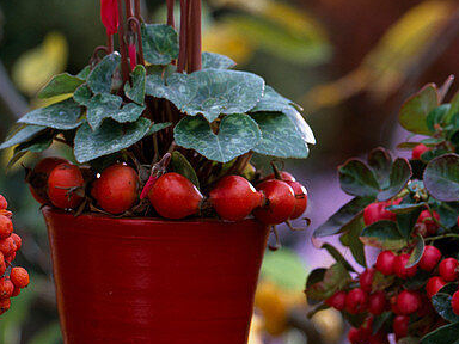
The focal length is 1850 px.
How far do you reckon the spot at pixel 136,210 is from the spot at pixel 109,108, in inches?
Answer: 2.1 inches
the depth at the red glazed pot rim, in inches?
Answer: 36.9 inches
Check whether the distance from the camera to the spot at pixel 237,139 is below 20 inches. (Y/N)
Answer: N
